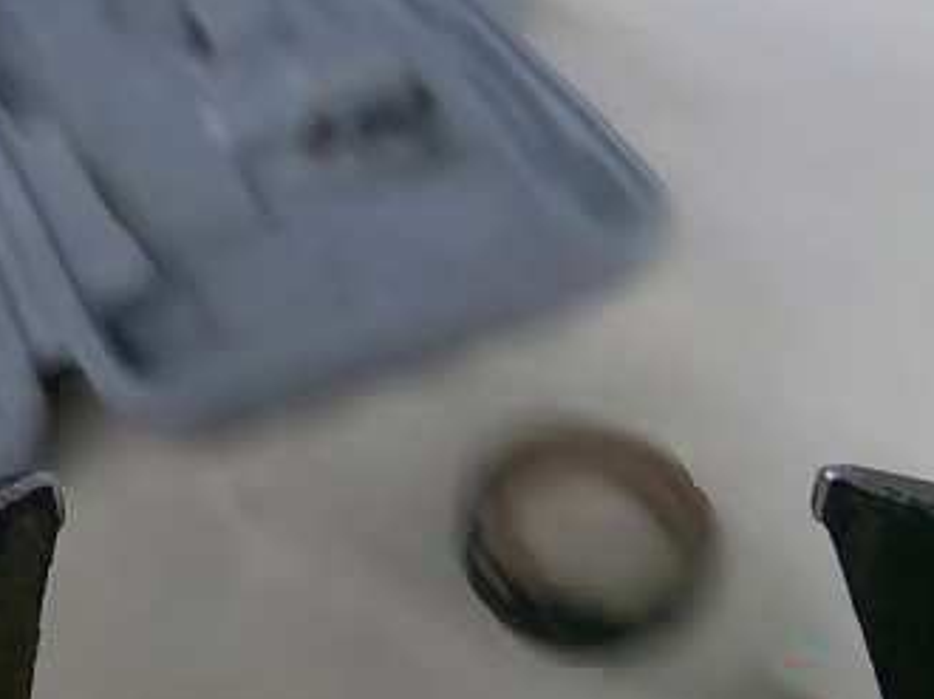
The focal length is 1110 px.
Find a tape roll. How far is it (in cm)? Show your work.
Pixel: (561, 612)
Edge pixels: (465, 537), (717, 537)
Size in pixels = 717 - 465 = 252 px
Real size ≈ 4.6 cm
Distance = focal length × real size / size in pixels = 1110 × 4.6 / 252 = 20.3 cm
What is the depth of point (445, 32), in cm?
27.7
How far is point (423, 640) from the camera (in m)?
0.190
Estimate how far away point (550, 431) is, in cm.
21.9
